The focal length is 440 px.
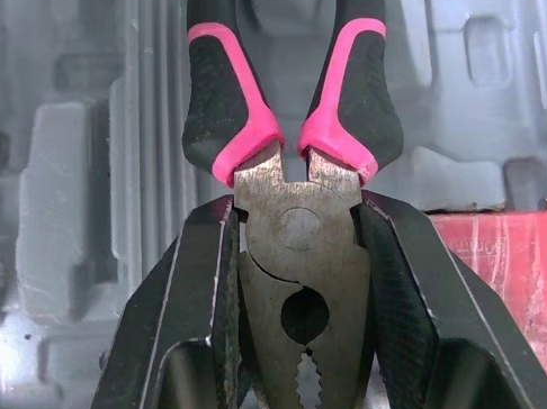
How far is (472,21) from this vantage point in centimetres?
14.8

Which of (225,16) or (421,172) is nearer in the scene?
(225,16)

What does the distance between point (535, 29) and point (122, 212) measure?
0.484 feet

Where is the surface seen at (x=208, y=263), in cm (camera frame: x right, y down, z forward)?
(-1.0, 0.9, 6.7)

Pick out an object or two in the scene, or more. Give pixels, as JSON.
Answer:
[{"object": "red tape measure", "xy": [500, 282]}]

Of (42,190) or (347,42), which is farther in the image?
(42,190)

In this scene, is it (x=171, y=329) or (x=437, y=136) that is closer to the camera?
(x=171, y=329)

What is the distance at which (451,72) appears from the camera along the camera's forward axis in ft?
0.484

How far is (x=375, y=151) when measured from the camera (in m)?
0.096

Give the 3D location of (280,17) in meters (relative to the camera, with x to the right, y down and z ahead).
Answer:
(0.002, -0.062, 0.144)

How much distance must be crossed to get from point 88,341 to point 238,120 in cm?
8.9

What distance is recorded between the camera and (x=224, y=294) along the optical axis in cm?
6.5

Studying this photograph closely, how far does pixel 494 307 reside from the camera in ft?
0.205

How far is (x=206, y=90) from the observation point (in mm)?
96

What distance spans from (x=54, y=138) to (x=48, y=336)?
0.062 meters

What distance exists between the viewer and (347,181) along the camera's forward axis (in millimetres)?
91

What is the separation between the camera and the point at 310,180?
9.1cm

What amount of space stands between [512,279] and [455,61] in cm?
7.4
